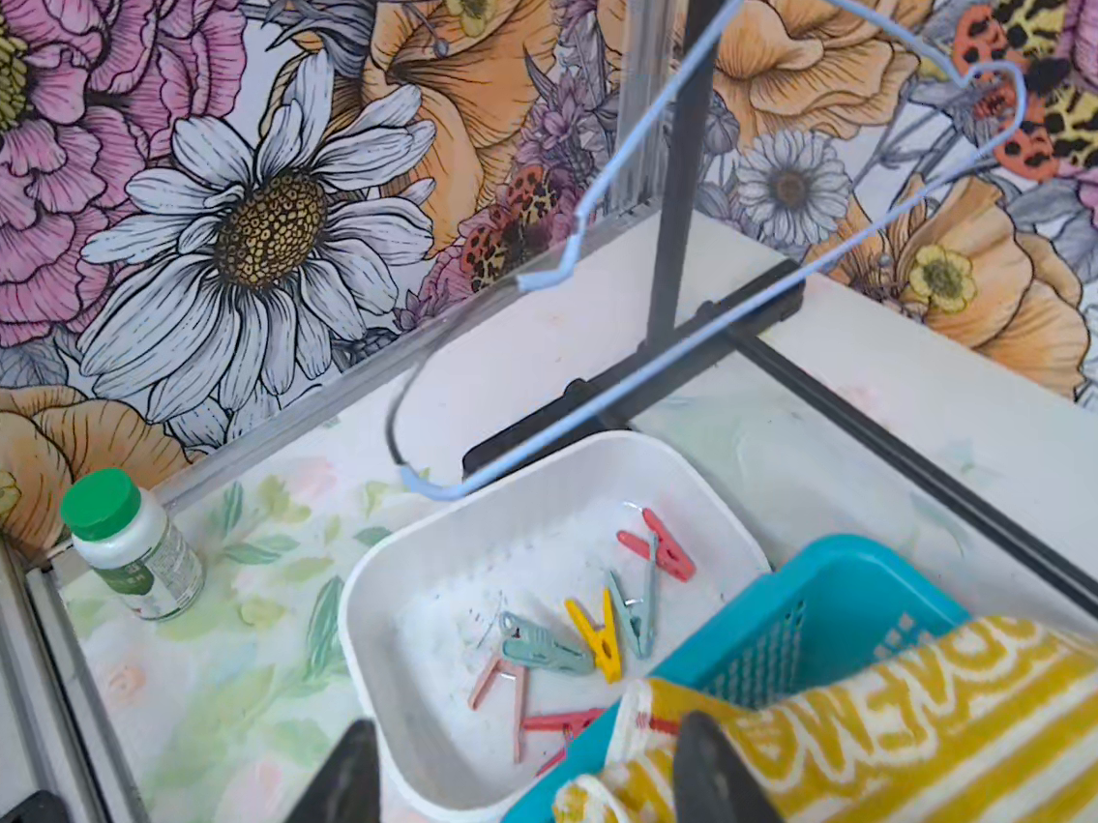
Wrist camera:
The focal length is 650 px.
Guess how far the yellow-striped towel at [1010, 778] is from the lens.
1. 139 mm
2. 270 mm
2
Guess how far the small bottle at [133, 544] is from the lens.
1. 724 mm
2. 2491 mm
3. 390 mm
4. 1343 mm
3
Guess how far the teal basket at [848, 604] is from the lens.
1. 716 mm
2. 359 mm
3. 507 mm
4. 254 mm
2
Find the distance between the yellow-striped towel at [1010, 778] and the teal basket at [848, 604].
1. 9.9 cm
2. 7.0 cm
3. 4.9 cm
1
